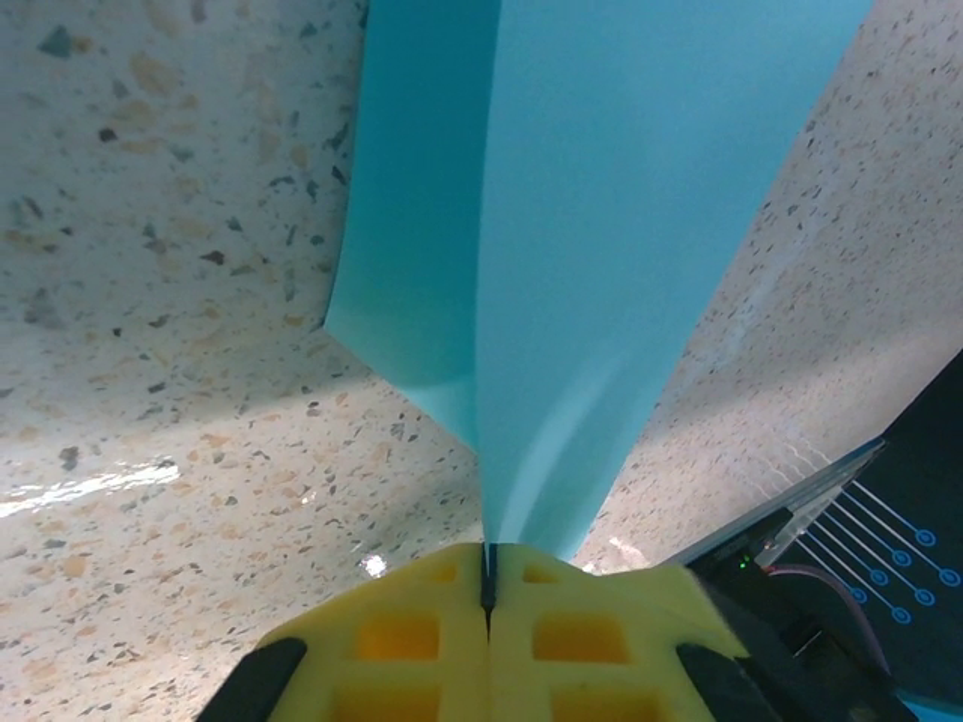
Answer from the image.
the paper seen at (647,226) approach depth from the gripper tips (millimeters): 51
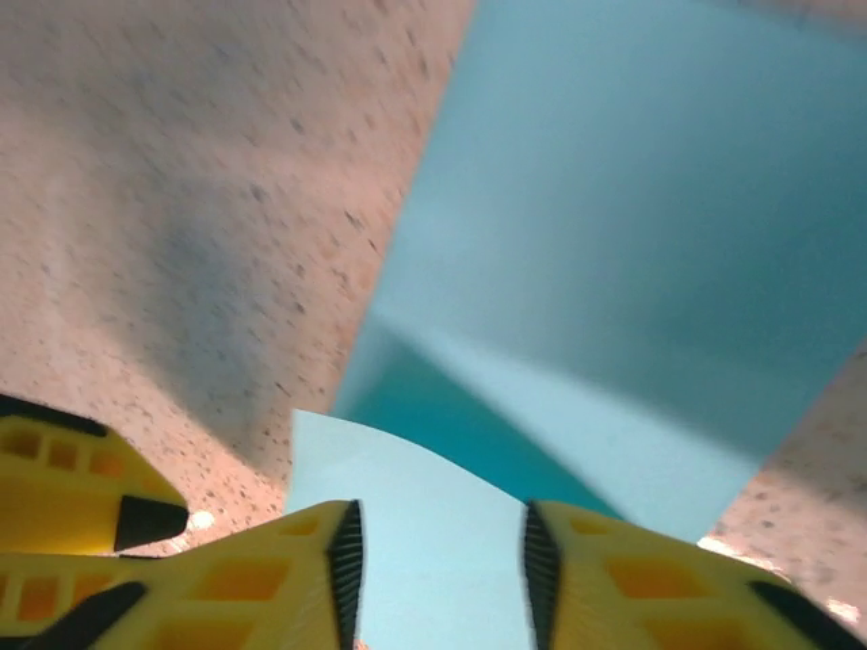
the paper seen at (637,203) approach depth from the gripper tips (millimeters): 41
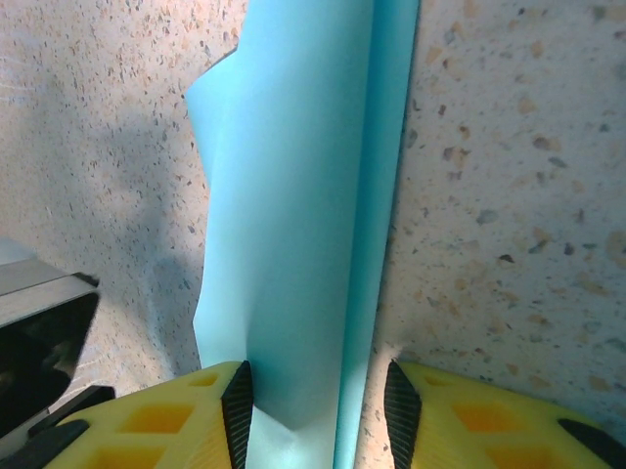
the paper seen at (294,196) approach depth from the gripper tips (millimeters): 11
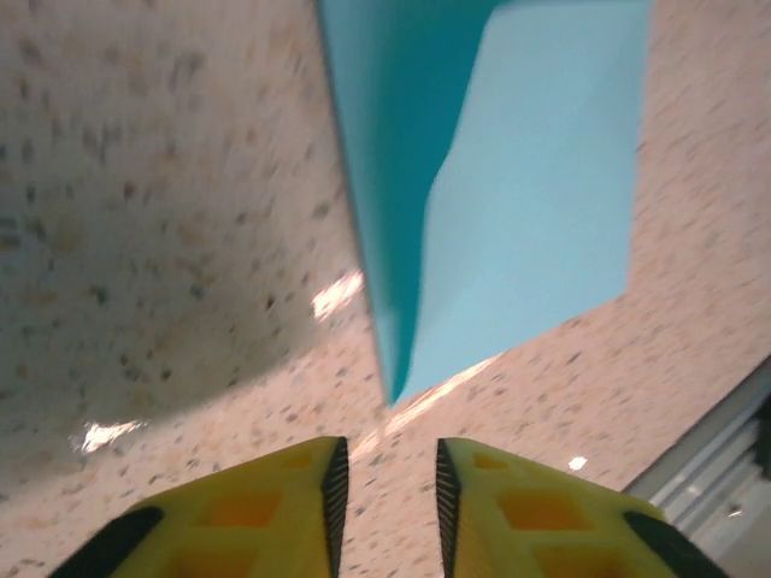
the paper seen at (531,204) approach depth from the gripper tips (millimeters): 62
